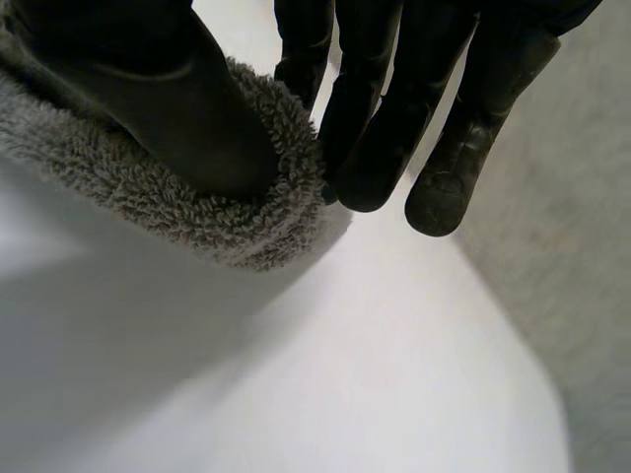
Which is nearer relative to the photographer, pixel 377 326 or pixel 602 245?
pixel 377 326

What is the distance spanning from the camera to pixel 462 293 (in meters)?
0.55

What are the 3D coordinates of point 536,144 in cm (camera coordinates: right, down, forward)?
(33.3, -13.2, 57.1)

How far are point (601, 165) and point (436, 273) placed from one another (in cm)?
28.5

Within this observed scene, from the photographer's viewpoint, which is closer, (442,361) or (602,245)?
(442,361)

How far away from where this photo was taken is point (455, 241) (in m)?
0.64

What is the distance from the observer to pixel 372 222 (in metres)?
0.45

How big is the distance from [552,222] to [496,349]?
8.43 inches

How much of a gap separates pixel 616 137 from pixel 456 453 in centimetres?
47.5

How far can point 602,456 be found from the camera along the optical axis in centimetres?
60.8

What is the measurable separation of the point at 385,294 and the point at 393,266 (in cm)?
5.2

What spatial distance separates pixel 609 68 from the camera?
51.6cm

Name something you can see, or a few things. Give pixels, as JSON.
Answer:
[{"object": "towel", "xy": [250, 221]}]

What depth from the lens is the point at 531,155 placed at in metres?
0.58

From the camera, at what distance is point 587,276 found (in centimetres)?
57.2

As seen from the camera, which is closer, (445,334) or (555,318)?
(445,334)

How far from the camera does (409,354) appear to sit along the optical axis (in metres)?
0.37

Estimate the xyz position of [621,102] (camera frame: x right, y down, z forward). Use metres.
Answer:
(0.416, -0.175, 0.517)
